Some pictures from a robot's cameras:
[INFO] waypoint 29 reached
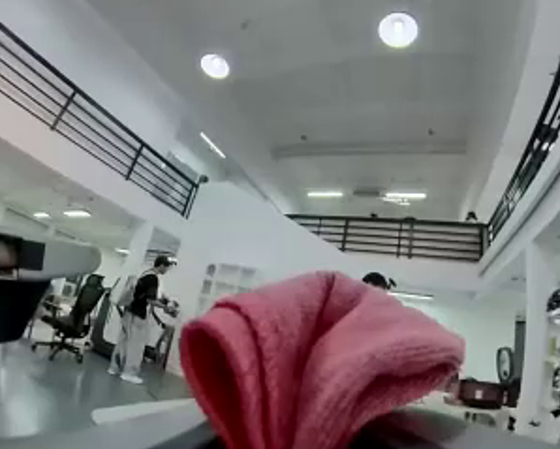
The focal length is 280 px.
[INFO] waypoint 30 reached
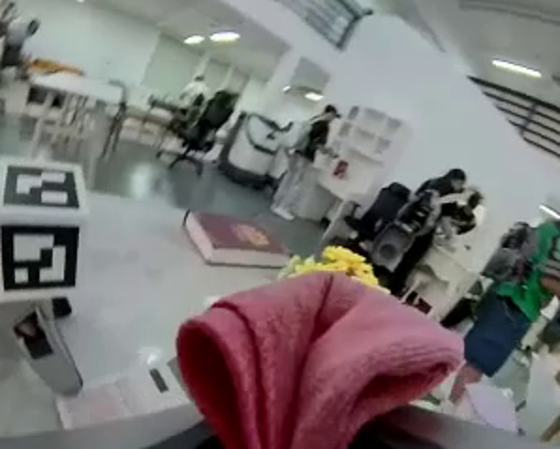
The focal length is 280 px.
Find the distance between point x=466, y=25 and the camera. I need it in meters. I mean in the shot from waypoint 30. 4.83 metres
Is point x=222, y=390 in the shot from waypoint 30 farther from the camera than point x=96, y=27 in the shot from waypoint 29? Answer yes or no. no
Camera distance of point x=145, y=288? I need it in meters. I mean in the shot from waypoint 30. 0.41 metres
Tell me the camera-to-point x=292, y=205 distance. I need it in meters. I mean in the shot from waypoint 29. 7.92 metres
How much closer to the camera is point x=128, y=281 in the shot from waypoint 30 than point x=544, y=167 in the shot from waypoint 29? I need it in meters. 1.68 metres
